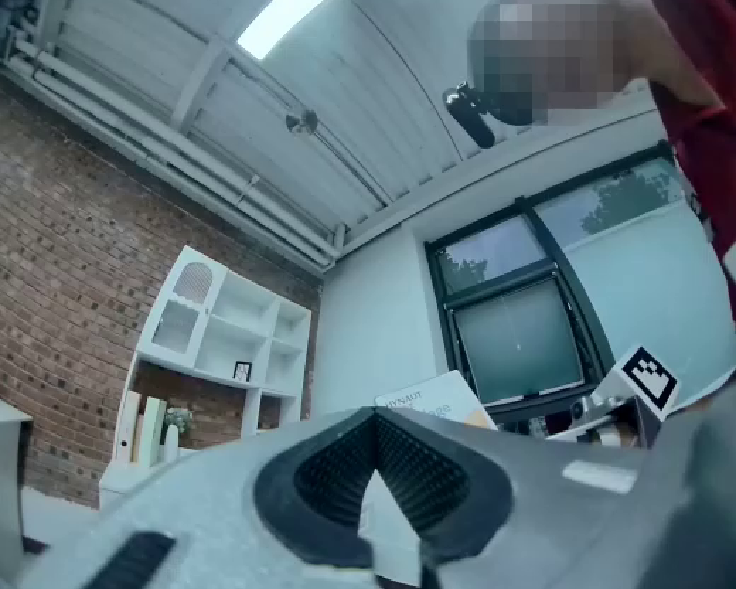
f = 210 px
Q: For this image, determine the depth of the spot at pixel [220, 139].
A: Roughly 1.35 meters.
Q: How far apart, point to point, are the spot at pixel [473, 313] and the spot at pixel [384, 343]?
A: Roughly 0.72 meters.
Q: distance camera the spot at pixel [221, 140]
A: Roughly 1.36 meters.
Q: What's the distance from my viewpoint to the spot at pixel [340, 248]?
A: Roughly 2.05 meters.
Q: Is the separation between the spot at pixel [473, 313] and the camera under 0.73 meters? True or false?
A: False.
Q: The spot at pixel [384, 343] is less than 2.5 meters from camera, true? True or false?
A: True.
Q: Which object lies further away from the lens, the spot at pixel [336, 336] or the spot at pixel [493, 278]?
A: The spot at pixel [336, 336].
